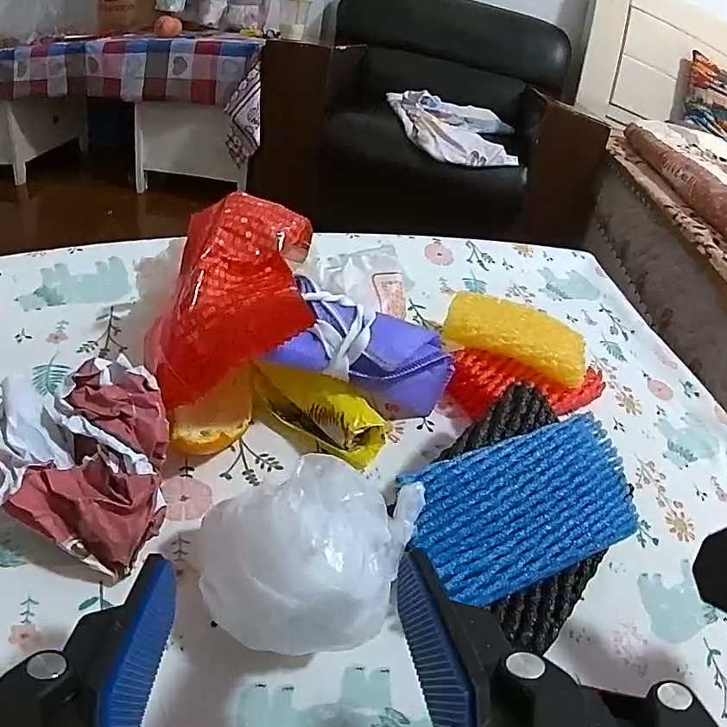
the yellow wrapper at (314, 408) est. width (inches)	1.4
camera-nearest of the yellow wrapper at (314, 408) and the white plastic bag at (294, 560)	white plastic bag
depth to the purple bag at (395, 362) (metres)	0.210
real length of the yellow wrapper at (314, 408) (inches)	2.3
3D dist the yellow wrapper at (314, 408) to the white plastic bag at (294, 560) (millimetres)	97
